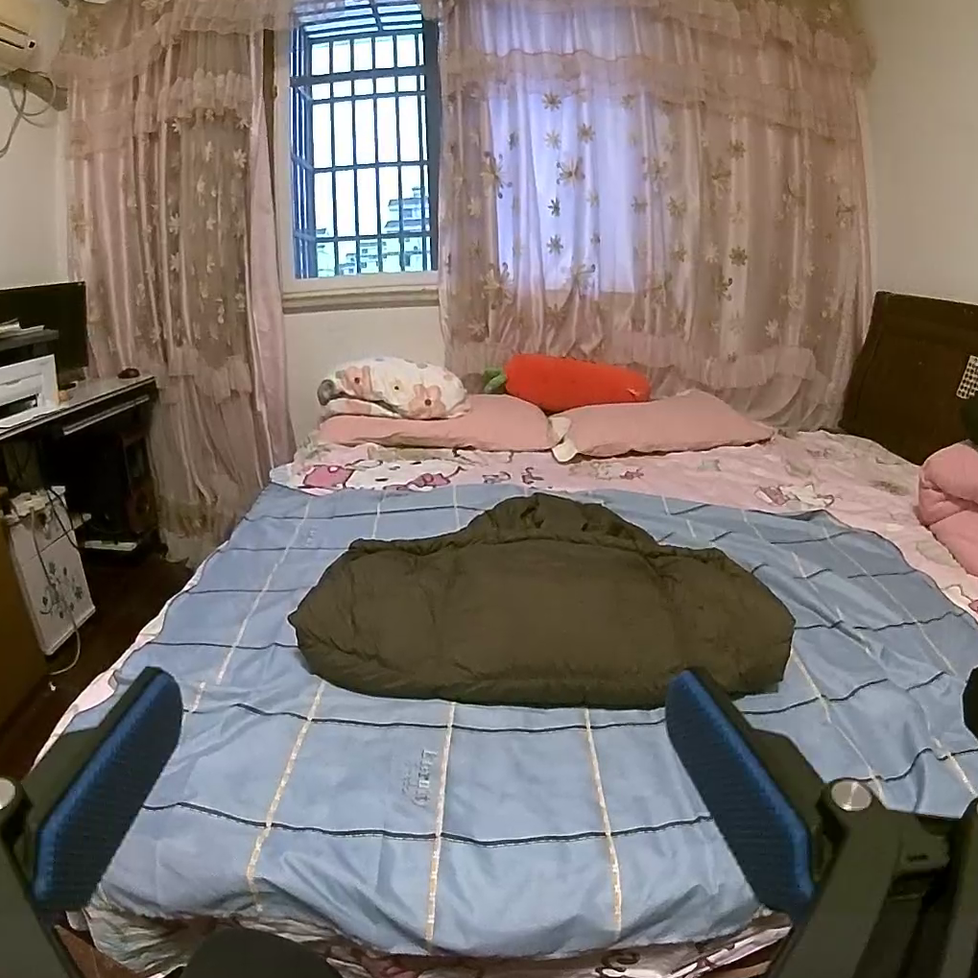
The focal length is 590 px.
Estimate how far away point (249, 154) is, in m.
1.706
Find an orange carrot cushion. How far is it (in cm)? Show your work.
Location: (566, 378)
Edge pixels: (483, 376), (649, 397)
Span in the image = √((649 − 483)² + (397 − 376)²) = 167 px
Physical span ≈ 55.8 cm
Distance = focal length × physical span / span in the image = 590 × 55.8 / 167 = 197.1 cm
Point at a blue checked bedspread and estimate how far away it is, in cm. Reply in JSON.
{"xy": [422, 786], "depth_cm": 52.7}
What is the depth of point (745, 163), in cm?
160.4
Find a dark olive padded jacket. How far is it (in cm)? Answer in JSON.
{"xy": [542, 618], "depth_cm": 69.7}
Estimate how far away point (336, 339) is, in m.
2.003
